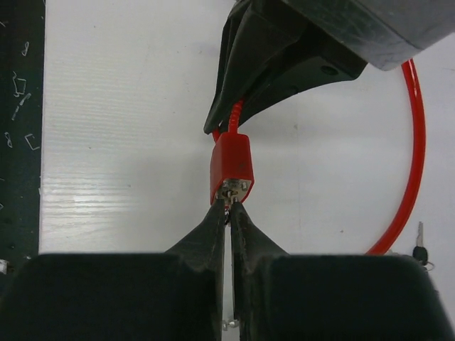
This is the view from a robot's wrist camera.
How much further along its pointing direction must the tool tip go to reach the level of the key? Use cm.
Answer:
7 centimetres
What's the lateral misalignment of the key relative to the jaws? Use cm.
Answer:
Right: 24 centimetres
